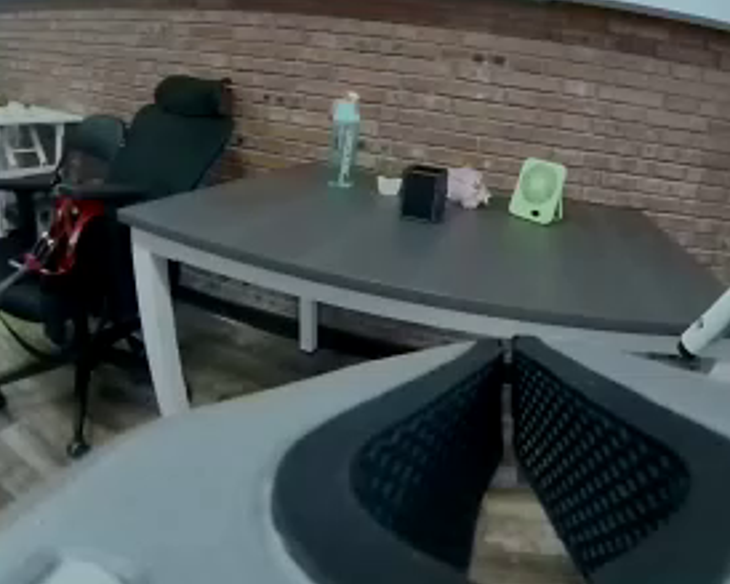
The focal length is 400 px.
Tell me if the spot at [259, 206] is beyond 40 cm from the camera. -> yes
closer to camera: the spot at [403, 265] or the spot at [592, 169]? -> the spot at [403, 265]
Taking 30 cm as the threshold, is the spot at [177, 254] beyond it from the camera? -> yes
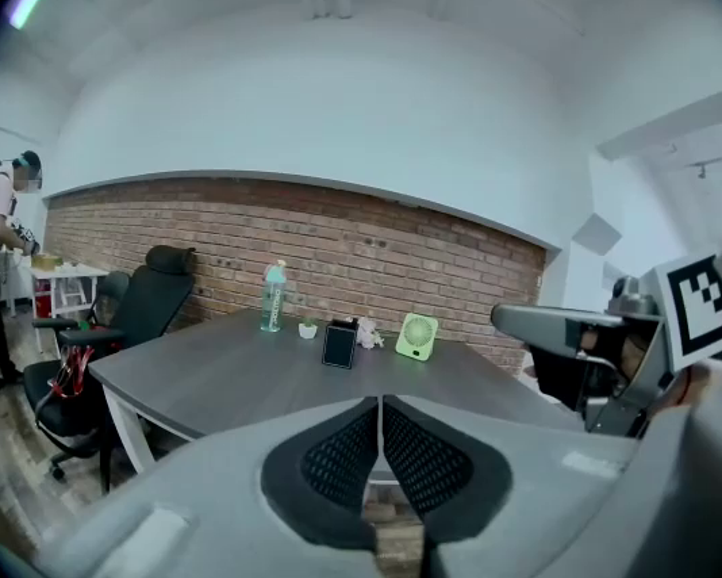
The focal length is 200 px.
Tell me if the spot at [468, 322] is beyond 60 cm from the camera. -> yes
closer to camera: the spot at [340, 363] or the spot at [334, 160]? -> the spot at [340, 363]
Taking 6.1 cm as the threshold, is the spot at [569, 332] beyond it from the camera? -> yes
